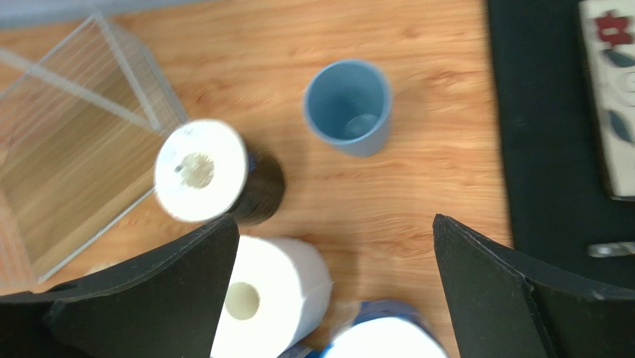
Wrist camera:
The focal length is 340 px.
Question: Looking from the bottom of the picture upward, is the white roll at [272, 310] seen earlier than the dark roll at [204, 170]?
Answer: yes

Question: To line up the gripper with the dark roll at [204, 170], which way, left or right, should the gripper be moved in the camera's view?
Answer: left

